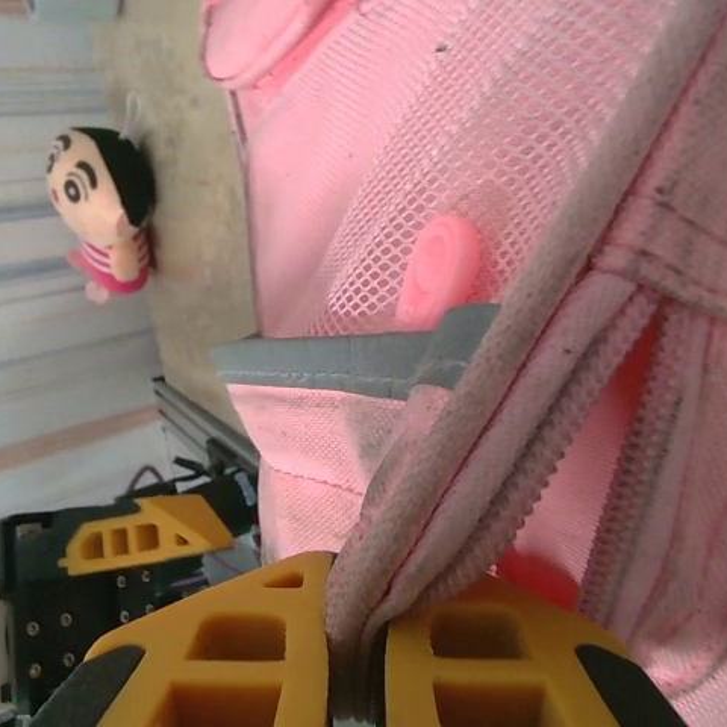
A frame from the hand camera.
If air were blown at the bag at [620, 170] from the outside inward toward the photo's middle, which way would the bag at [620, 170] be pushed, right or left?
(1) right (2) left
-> 2
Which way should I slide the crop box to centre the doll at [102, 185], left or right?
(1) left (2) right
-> 1
